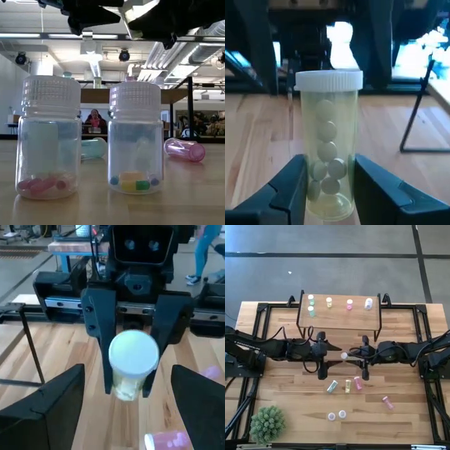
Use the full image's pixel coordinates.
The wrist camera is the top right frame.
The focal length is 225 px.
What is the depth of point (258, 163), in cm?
39.1
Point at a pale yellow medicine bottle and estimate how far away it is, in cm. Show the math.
Position in the image: (327, 145)
Edges: (329, 70), (329, 220)
Size in pixels = 220 − 70 = 150 px
True size ≈ 6.8 cm
Depth = focal length × true size ÷ size in pixels = 225 × 6.8 ÷ 150 = 10.2 cm
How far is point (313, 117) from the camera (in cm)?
9.9
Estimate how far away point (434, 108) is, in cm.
55.7
